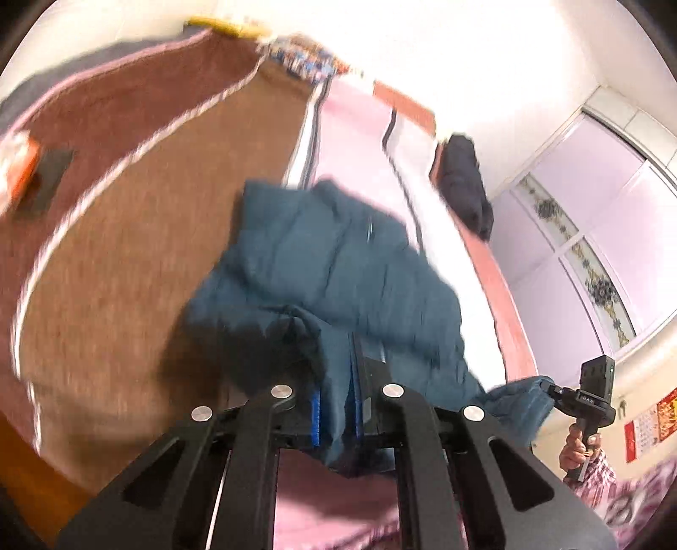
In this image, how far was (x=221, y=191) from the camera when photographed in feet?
1.282

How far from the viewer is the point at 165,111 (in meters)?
0.410

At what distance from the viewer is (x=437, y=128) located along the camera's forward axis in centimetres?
147.4

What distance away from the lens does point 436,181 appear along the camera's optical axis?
1382mm

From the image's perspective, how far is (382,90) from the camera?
127.0 centimetres

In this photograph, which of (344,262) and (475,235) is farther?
(475,235)

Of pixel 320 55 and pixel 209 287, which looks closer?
pixel 209 287

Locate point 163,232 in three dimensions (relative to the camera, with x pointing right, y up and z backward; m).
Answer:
(-0.232, 0.057, -0.291)

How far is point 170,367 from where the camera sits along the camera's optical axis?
0.221 m

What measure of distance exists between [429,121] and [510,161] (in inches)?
37.90

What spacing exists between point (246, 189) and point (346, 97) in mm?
1009

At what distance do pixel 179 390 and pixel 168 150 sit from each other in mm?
403

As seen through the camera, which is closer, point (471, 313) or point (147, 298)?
point (147, 298)

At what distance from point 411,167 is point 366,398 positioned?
140.1 cm

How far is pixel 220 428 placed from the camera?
0.063 meters

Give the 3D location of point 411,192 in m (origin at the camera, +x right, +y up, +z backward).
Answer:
(0.290, 0.325, -0.963)

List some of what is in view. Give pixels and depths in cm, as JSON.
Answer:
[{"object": "dark garment", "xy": [463, 182], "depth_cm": 123.6}, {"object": "teal padded jacket", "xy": [339, 271], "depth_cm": 40.8}, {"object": "brown blanket", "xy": [127, 254], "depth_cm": 24.4}]

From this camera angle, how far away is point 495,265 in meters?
1.190
